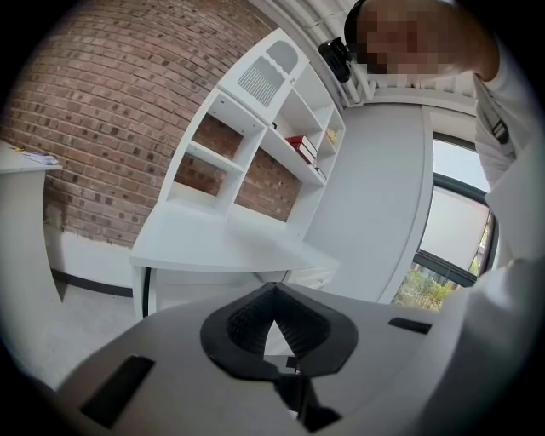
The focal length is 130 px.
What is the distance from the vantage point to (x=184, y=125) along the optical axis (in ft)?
1.787

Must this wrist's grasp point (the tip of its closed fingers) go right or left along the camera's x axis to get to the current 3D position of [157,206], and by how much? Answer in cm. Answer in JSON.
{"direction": "left", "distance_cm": 39.2}

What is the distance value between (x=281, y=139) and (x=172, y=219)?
0.625 meters

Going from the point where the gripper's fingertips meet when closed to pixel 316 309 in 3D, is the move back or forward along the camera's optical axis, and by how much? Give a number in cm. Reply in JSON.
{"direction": "back", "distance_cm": 4.5}

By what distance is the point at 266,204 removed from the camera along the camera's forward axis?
110.6 centimetres

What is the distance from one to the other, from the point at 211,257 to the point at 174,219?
200 mm

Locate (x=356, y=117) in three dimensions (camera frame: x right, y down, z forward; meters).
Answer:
(1.082, -1.317, 1.244)

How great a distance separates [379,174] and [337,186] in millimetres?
432

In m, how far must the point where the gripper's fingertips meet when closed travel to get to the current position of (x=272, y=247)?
0.405

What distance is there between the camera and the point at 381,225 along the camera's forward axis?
909mm

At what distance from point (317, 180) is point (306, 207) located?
26.3 cm

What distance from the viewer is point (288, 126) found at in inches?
35.17

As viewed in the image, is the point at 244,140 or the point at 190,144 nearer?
the point at 190,144

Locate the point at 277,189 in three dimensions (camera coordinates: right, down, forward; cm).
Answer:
(3.6, -25.5, 112.5)

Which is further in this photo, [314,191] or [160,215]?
[314,191]

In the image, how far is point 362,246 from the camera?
0.969 m

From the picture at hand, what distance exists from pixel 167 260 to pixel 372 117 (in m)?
2.122

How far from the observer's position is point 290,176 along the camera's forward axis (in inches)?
46.51

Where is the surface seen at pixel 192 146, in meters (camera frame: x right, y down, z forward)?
(-0.308, -0.274, 0.411)

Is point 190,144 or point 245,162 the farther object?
point 245,162

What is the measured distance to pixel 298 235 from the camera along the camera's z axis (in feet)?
3.688

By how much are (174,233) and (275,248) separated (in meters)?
0.367

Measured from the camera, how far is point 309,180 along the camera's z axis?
1.097 m

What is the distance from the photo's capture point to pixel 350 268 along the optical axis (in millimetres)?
983

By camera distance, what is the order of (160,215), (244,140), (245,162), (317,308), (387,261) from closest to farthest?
(317,308) → (160,215) → (245,162) → (244,140) → (387,261)

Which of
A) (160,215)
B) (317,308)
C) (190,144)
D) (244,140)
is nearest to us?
(317,308)

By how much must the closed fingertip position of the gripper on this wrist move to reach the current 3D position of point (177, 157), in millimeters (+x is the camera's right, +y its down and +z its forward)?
(-346, -270, 260)
